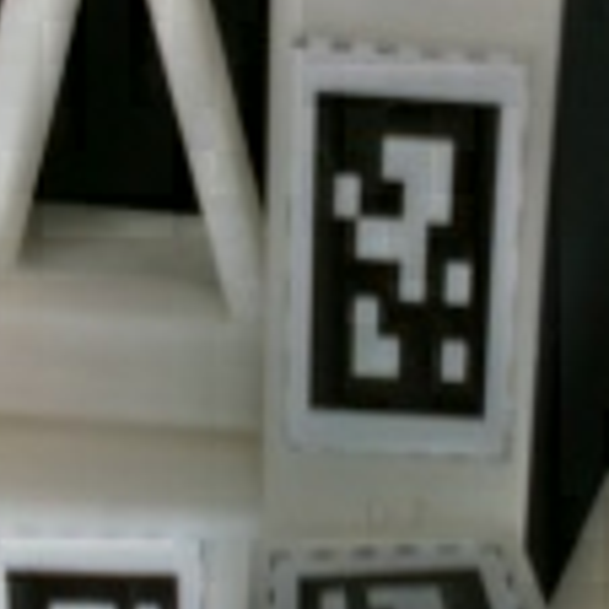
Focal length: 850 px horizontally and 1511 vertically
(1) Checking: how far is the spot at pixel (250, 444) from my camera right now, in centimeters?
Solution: 10.7
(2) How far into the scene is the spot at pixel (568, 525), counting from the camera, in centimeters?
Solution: 20.0
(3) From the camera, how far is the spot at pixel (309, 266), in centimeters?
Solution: 9.6
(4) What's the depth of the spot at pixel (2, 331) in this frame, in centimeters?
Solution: 10.7
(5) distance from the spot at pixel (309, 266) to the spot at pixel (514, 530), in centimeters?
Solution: 3.0
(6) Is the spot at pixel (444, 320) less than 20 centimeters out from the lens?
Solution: yep
